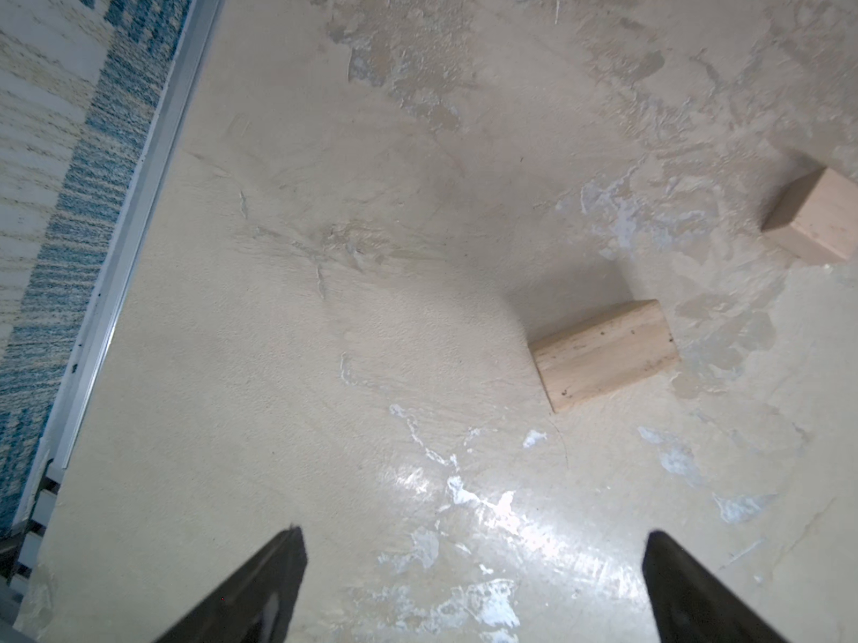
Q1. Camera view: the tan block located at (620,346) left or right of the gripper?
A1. right

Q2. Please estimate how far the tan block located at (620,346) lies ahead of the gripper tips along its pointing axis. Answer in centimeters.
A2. approximately 7.4 cm

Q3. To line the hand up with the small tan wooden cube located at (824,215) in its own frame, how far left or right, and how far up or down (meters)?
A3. 0.158 m to the right and 0.051 m up

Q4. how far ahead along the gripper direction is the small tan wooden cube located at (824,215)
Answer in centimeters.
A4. approximately 9.8 cm

